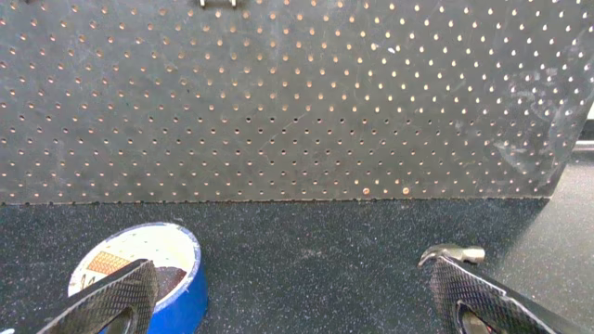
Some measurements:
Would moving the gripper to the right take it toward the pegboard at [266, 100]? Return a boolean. false
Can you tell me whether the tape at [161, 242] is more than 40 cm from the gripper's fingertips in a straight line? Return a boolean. false
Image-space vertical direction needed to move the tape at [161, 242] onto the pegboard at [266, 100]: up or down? up
